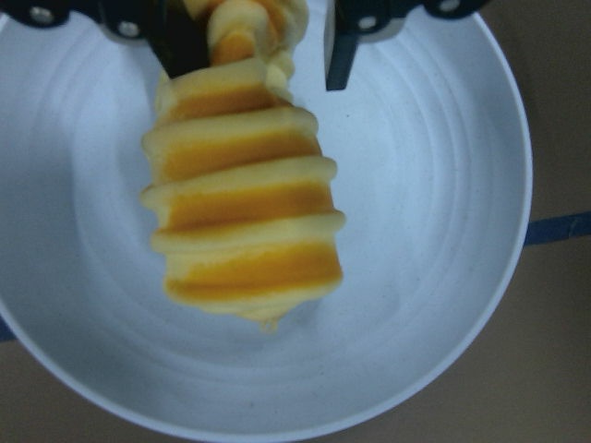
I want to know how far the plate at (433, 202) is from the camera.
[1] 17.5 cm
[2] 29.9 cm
1
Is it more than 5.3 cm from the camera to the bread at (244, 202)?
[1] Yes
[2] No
1
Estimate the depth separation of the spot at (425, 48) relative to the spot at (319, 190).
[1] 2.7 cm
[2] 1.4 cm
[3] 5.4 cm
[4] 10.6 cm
3
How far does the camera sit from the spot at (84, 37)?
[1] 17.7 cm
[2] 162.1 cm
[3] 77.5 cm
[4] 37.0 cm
1
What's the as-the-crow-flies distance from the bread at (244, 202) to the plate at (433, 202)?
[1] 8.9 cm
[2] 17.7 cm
1
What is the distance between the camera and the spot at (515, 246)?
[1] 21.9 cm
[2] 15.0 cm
2
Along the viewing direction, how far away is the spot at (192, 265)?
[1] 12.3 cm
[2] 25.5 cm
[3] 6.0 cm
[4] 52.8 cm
1
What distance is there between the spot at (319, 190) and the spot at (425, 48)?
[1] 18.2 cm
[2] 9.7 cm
2
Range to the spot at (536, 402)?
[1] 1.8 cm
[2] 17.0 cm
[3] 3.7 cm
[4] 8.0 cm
2
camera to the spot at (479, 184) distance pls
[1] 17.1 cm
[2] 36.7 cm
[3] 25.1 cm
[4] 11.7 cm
1
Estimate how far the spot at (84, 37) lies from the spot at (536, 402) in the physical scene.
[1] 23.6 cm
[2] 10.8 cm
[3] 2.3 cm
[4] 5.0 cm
1
